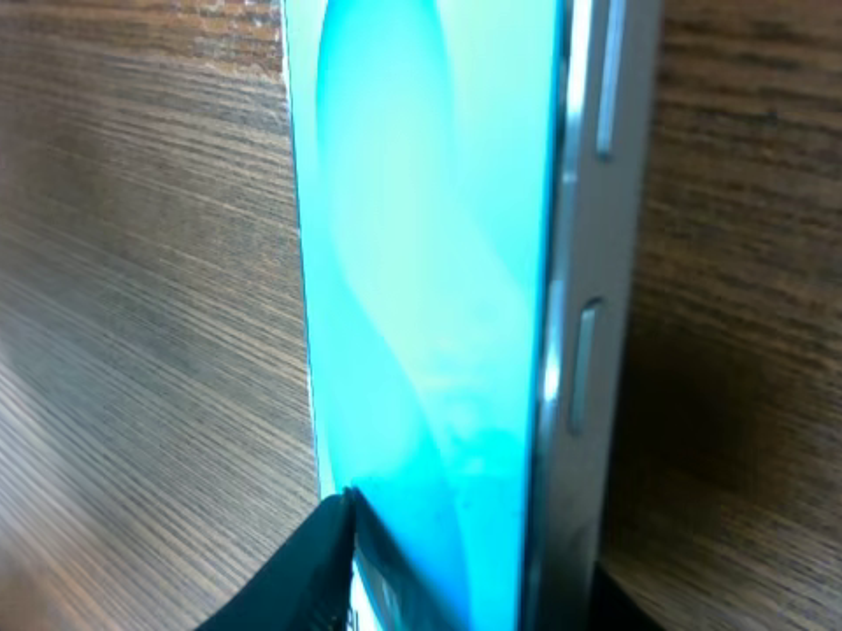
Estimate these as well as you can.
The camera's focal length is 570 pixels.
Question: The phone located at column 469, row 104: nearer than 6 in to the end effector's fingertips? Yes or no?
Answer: Yes

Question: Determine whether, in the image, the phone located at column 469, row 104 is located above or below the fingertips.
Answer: Above

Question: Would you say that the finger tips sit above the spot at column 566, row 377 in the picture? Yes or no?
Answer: No

